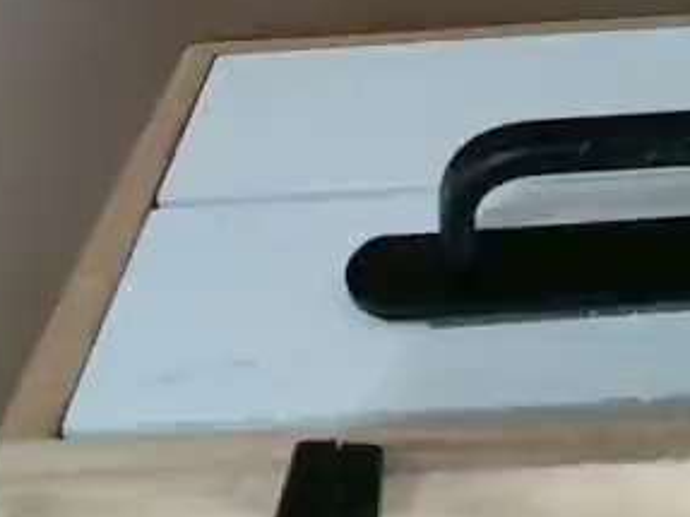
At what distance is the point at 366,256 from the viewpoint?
0.21 metres

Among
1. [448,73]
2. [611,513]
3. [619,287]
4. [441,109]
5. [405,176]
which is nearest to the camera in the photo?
[611,513]

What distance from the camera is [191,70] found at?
12.36 inches

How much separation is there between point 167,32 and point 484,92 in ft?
0.41

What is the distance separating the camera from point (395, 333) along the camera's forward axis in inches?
7.64

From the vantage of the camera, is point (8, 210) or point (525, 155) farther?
point (8, 210)

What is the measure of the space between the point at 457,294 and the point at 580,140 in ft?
0.14

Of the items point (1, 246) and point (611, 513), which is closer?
point (611, 513)

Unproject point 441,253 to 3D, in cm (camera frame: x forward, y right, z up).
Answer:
(20.1, 2.1, 0.1)

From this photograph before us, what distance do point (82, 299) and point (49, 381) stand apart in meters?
0.03

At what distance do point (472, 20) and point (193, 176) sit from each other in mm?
130

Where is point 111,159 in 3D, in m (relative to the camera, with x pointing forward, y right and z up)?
(0.365, -0.090, 0.039)

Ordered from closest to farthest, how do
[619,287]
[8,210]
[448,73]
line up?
[619,287]
[448,73]
[8,210]

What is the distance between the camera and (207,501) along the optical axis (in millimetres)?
171

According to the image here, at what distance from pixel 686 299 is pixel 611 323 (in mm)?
16

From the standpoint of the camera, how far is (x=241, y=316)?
203 millimetres

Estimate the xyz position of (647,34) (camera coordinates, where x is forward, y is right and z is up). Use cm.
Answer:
(30.1, 10.1, 7.4)

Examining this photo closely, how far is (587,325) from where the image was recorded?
189 mm

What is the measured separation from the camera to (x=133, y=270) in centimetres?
21.9

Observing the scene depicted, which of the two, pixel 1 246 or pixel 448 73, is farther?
pixel 1 246

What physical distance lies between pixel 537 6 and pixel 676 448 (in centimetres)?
20.2

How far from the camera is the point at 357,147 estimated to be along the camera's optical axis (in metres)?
0.26

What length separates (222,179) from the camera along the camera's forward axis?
250 millimetres
